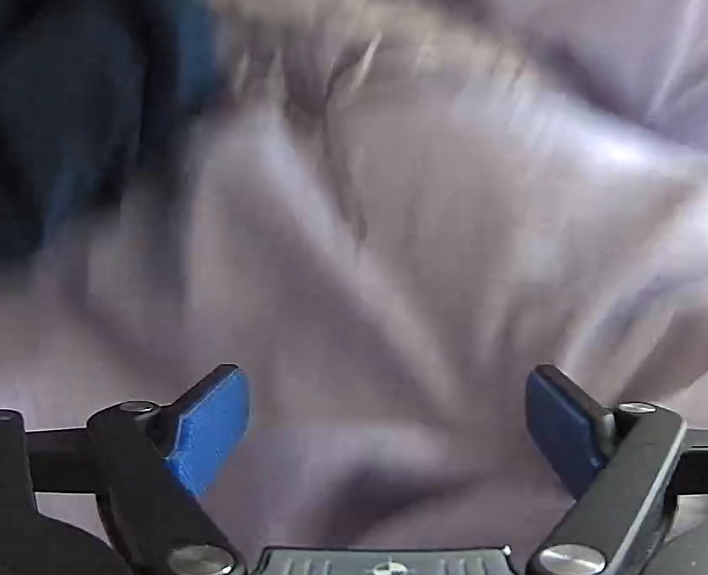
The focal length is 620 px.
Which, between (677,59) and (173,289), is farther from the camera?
(677,59)

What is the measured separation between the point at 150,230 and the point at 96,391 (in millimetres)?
61

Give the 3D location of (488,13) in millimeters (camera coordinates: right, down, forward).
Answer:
(69, -141, 299)

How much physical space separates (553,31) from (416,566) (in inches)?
11.98

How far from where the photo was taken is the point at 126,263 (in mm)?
214

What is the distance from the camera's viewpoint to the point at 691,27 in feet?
0.946

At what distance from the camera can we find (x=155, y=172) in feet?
0.753

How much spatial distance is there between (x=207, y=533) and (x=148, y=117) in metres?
0.194

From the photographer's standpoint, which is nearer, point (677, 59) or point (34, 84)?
point (34, 84)

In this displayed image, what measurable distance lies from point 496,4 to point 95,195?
21.7cm

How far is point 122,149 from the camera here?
21.9 centimetres

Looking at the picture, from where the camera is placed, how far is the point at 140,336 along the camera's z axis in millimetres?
204

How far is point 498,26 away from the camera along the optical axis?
0.300 meters

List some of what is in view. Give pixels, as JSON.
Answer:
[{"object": "quilt", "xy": [462, 153]}]

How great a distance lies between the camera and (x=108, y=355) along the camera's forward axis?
0.202 m

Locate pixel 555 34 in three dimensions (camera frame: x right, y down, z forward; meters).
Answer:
(0.105, -0.131, 0.299)

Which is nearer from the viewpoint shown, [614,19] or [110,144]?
[110,144]

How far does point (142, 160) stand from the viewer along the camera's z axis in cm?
23.1
